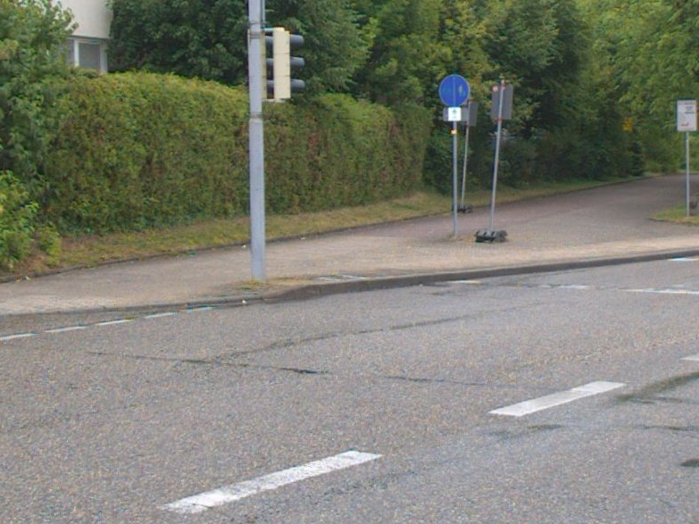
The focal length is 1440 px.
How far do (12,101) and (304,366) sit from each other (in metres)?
8.74

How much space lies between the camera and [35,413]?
31.0 feet

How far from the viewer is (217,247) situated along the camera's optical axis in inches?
927

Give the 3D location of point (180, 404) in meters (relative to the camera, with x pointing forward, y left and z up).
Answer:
(9.56, 1.09, -0.88)

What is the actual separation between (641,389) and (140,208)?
1430cm

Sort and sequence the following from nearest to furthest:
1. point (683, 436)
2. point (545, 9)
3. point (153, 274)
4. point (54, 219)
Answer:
point (683, 436) < point (153, 274) < point (54, 219) < point (545, 9)

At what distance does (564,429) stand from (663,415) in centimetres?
86

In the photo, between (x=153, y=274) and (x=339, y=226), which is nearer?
(x=153, y=274)

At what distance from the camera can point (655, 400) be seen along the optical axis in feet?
31.1

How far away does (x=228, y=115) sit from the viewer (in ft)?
84.9

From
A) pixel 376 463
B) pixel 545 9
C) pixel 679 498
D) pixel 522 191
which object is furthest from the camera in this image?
pixel 522 191

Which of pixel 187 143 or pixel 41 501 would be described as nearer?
pixel 41 501

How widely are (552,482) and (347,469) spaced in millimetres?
1036

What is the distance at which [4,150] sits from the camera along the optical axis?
18.5m

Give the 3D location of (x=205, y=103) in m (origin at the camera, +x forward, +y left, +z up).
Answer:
(24.73, 2.44, 2.57)

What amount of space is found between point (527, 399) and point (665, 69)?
93.1 feet

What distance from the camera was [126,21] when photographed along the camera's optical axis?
28.7 m

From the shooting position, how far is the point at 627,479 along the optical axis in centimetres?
713

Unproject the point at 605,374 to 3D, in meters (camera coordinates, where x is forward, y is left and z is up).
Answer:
(10.63, -1.89, -0.79)

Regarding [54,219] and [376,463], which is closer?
[376,463]

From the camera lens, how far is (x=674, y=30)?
37.9 m

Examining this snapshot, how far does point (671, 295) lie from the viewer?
17432mm

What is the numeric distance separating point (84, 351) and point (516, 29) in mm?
32845
